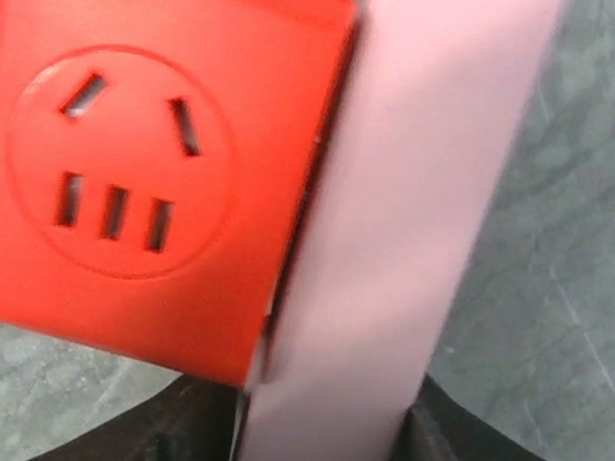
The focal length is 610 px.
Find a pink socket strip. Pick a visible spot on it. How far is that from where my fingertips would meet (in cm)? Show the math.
Where the fingertips would meet: at (311, 365), depth ≈ 14.9 cm
Pink socket strip: at (462, 10), depth ≈ 8.1 cm
Forward = object depth - fingertip depth = 8.1 - 14.9 = -6.8 cm
Right of the fingertips ≈ 2.3 cm
Down from the fingertips ≈ -5.6 cm
Straight-line distance = sqrt(forward^2 + right^2 + down^2) = sqrt((-6.8)^2 + 2.3^2 + (-5.6)^2) = 9.1 cm
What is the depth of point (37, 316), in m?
0.084
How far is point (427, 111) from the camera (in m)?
0.084
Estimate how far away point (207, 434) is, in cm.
10.3
